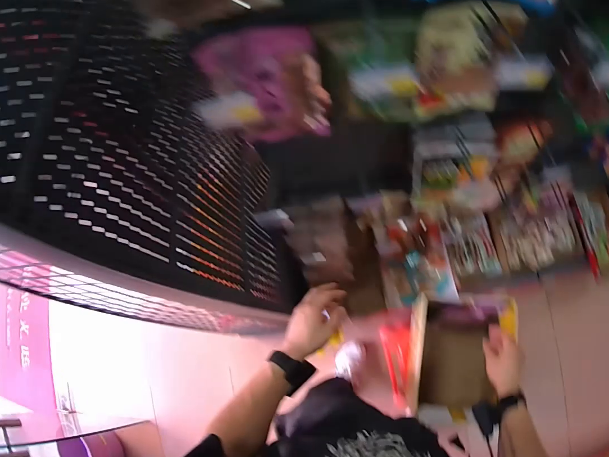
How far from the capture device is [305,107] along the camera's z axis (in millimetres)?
596

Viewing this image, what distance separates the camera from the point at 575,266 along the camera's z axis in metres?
1.175

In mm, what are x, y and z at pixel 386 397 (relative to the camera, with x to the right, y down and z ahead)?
(309, 695, 1264)

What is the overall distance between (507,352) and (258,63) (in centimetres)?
64.8

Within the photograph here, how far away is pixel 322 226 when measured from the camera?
3.267 feet

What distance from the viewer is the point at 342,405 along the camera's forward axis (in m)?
0.566

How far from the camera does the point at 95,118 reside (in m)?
0.389

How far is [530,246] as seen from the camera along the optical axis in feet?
4.027

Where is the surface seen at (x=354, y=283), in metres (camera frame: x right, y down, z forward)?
(0.181, 0.204, 1.254)

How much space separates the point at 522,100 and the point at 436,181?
0.898ft

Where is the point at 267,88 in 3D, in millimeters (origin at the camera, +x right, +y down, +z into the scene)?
(-66, -220, 517)

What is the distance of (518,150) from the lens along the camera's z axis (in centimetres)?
71.0

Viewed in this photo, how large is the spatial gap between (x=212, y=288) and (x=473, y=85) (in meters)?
0.612

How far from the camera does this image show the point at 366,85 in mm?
335

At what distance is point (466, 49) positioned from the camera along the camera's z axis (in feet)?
1.450
